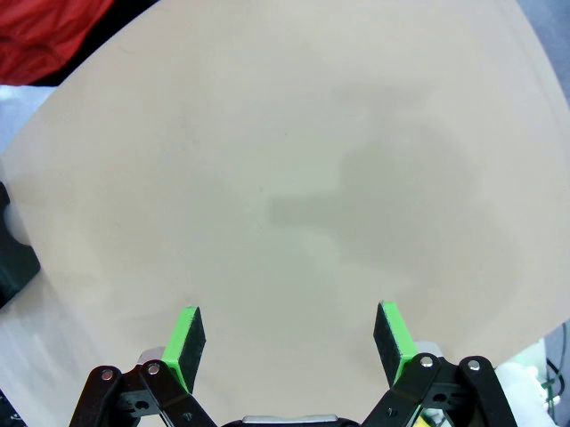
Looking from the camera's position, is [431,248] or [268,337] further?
[268,337]

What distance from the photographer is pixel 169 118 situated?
321mm

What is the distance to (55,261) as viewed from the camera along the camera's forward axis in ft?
1.235

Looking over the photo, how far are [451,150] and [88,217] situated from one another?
1.400ft

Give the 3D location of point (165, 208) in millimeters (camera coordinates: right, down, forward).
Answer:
(-133, -12, 340)

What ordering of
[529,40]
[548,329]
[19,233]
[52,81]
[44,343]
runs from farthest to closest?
[52,81] > [44,343] > [19,233] > [548,329] > [529,40]

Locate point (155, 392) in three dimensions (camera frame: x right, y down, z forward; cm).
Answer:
(-3.7, 5.0, 7.8)

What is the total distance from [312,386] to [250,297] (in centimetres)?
13.9

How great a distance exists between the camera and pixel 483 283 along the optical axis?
1.019 feet

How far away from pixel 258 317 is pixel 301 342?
0.057 metres

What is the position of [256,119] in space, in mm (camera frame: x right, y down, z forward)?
(-29, -100, 311)

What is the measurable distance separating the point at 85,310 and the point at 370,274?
0.383m

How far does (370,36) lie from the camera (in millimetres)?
281

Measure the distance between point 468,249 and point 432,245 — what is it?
0.044 metres

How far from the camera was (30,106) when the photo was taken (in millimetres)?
1071

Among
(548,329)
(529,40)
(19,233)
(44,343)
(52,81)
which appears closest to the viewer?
(529,40)

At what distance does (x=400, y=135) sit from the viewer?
296 mm

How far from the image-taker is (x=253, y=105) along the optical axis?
30.8 cm

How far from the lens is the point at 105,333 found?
1.266 ft

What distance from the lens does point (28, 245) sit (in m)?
0.376

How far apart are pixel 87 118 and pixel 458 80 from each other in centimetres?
42.6

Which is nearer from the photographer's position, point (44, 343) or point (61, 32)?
point (61, 32)

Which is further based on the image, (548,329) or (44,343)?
(44,343)
